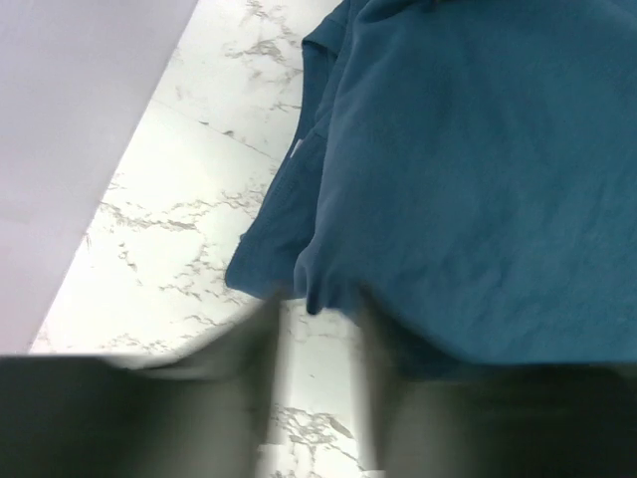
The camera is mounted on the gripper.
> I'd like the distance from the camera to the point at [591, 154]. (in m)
0.184
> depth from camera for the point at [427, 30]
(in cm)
17.5
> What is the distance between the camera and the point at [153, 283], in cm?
30.8
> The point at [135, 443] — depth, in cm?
3.5
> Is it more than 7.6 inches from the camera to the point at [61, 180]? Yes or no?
Yes.
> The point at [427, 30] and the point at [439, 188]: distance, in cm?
7.2
